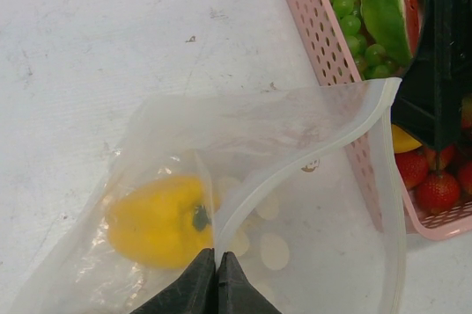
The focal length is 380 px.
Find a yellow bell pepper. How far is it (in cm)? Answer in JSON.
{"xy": [160, 231], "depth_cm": 27.7}
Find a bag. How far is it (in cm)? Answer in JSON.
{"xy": [180, 189], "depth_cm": 28.6}
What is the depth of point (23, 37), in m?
0.37
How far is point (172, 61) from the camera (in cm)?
37.9
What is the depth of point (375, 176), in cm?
35.9
